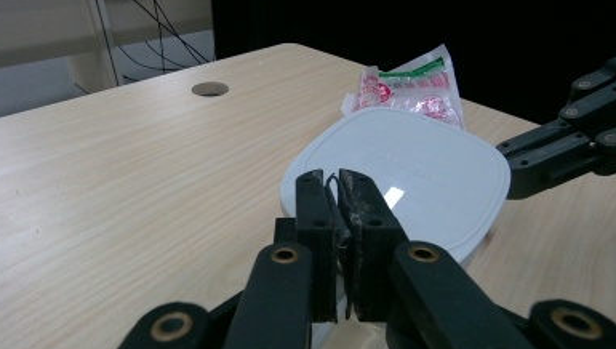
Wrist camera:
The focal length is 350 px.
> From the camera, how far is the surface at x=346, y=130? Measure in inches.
7
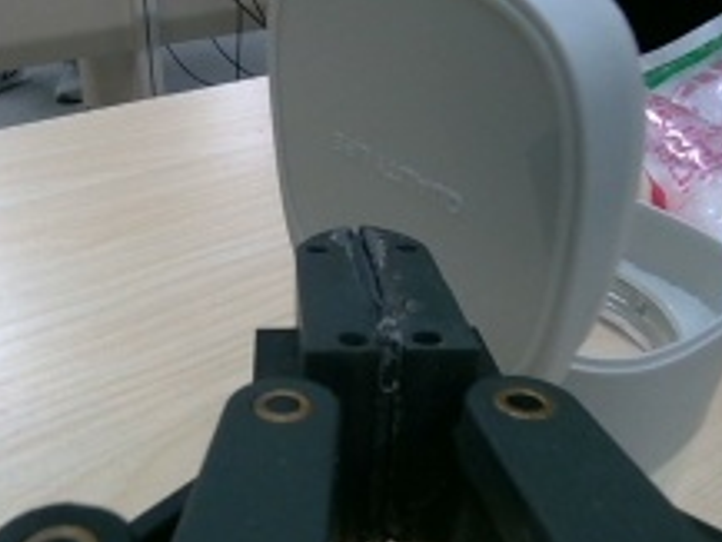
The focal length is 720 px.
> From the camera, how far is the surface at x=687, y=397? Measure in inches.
6
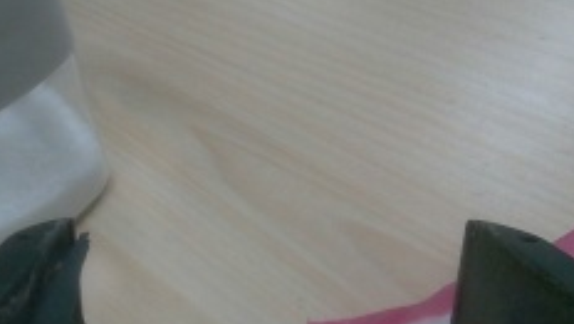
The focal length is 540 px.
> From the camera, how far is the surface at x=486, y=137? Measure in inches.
10
